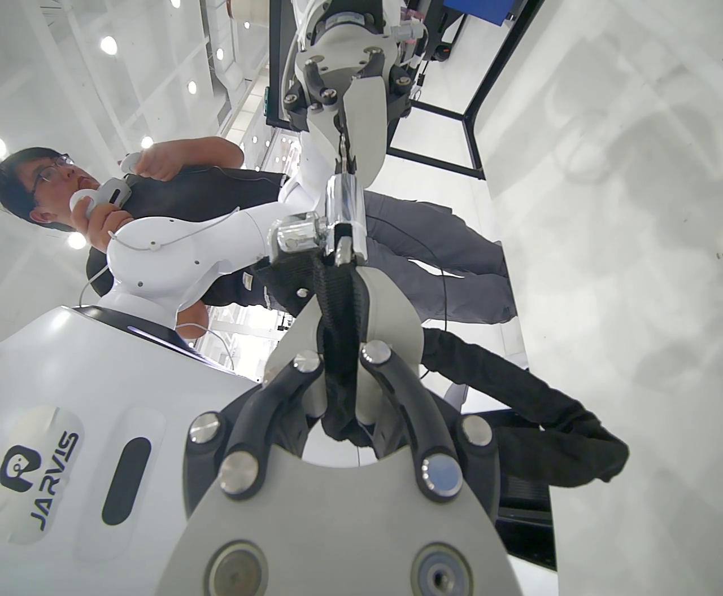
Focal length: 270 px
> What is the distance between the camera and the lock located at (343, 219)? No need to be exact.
The lock located at (343, 219) sits about 12 cm away.
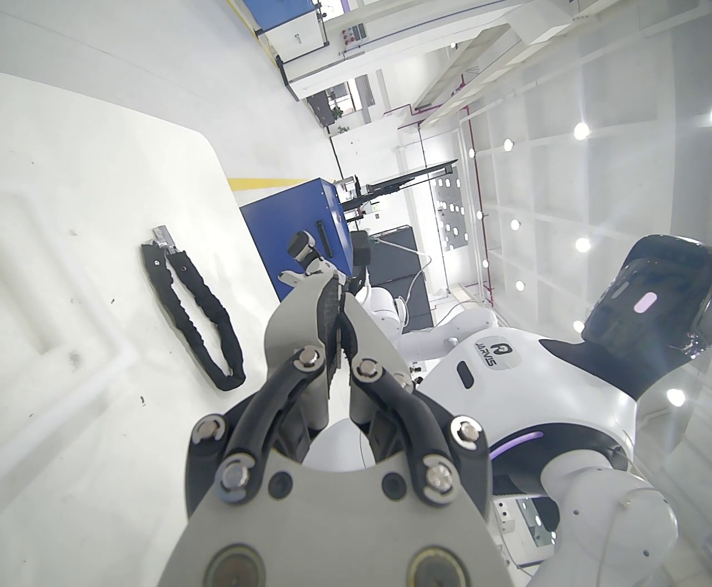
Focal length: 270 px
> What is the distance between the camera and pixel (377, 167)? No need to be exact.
Pixel (377, 167) sits about 675 cm away.
